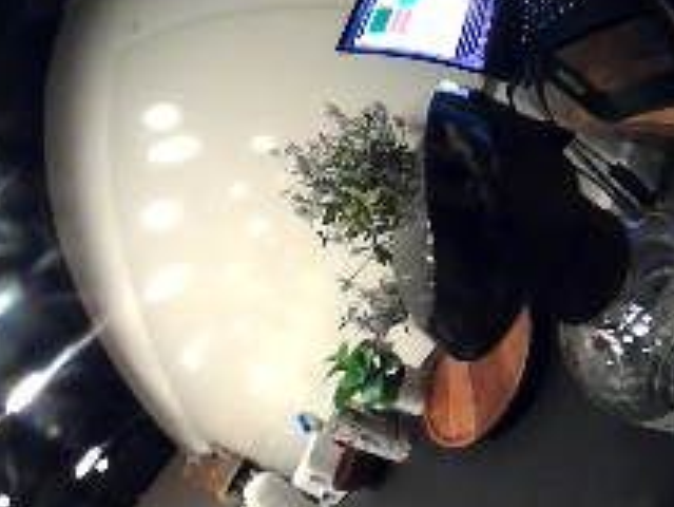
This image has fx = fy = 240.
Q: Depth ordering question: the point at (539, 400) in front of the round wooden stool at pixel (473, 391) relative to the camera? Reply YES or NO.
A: YES
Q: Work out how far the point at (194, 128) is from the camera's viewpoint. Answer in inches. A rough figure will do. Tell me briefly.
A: 24 inches.
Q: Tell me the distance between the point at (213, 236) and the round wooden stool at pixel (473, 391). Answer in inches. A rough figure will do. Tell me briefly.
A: Roughly 32 inches.
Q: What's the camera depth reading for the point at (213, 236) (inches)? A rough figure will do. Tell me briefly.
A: Looks like 29 inches.
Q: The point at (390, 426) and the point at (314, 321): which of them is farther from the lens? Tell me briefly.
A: The point at (314, 321), by depth.
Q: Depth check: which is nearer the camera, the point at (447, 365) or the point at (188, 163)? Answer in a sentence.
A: The point at (447, 365) is closest.
